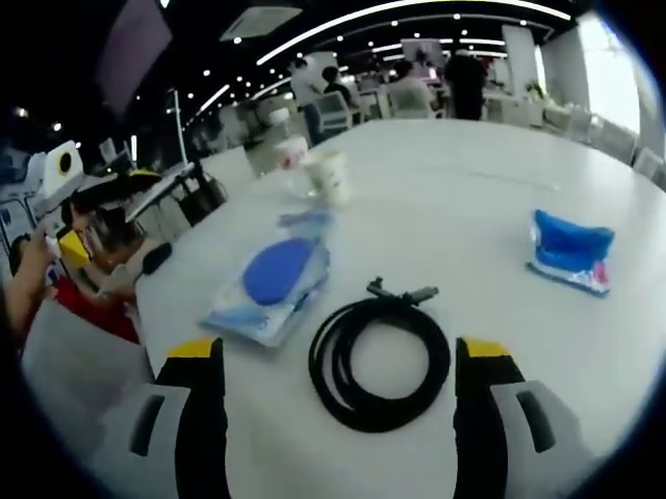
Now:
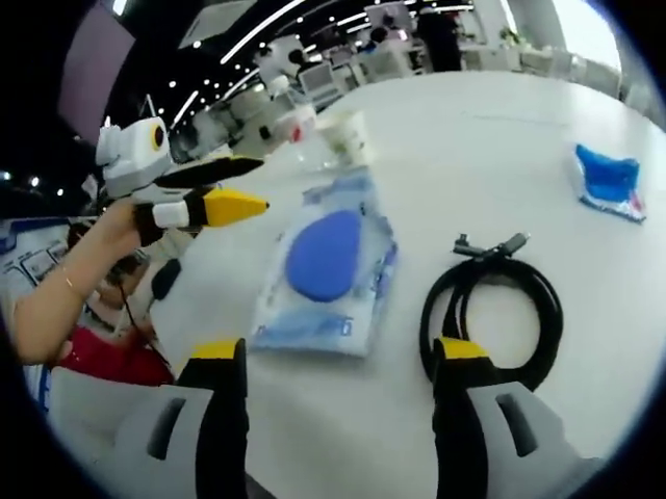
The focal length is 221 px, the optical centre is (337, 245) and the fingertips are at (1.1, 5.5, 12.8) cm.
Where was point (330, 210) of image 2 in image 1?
[294, 235]
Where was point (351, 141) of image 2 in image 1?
[327, 180]
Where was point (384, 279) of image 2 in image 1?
[307, 298]
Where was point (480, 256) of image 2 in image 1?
[383, 298]
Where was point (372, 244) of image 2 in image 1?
[312, 270]
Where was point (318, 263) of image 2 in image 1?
[269, 275]
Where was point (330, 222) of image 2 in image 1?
[289, 246]
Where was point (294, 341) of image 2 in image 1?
[229, 325]
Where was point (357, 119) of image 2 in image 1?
[337, 161]
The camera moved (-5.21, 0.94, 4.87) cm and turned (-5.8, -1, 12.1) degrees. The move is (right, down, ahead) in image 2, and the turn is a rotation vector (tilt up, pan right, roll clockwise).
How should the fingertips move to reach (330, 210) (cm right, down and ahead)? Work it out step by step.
Match in image 1: (294, 235)
Lens distortion: small
Corrected for the turn = (294, 235) rotated by (5.8, 1, -12.1) degrees = (294, 222)
Disparity in x = 294 - 330 = -36 px
Pixels from centre = 294 - 337 = -43 px
Depth = (focal length * move right - pixels from centre * move ahead) / disparity = (221 * (-5.21) - (-43) * 4.87) / (-36) = (-1151.41 - (-209.41)) / (-36) = -942 / (-36) = 26.2 cm
Right of the camera = (x - centre x) * depth / focal length = (330 - 337) * 26.2 / 221 = -0.8 cm
Down from the camera = (y - centre y) * depth / focal length = (210 - 245) * 26.2 / 221 = -4.1 cm
From the fingertips = (right, down, depth) - fingertips = (-0.8, -4.1, 26.2) - (1.1, 5.5, 12.8) = (-1.9, -9.6, 13.4) cm
Between the fingers? no
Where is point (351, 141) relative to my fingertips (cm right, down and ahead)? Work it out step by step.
Match in image 1: (327, 180)
Lens distortion: small
Corrected for the turn = (327, 180) rotated by (5.8, 1, -12.1) degrees = (314, 158)
Disparity in x = 314 - 351 = -37 px
Pixels from centre = 314 - 337 = -23 px
Depth = (focal length * move right - pixels from centre * move ahead) / disparity = (221 * (-5.21) - (-23) * 4.87) / (-37) = (-1151.41 - (-112.01)) / (-37) = -1039.4 / (-37) = 28.1 cm
Right of the camera ≈ 1.9 cm
Down from the camera ≈ -14.3 cm
From the fingertips = (right, down, depth) - fingertips = (1.9, -14.3, 28.1) - (1.1, 5.5, 12.8) = (0.8, -19.8, 15.3) cm
Between the fingers? no
